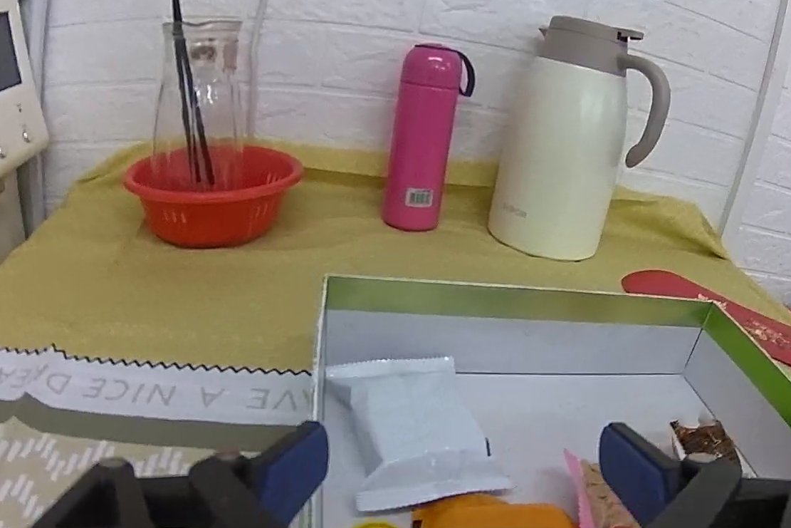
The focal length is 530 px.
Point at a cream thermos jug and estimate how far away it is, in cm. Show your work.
Pixel: (563, 141)
Endpoints: (509, 118), (641, 162)
Size in the image = √((641 − 509)² + (162 − 118)²) = 139 px
Actual size ≈ 14.7 cm
Depth = focal length × actual size ÷ size in the image = 530 × 14.7 ÷ 139 = 56.1 cm
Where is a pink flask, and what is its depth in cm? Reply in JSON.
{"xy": [424, 134], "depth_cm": 52.7}
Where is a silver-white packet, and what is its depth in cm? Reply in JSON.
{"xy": [414, 434], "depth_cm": 25.2}
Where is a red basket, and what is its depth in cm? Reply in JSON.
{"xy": [214, 198], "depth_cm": 40.1}
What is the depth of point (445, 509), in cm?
22.9
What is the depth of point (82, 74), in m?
0.463
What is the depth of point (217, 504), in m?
0.075
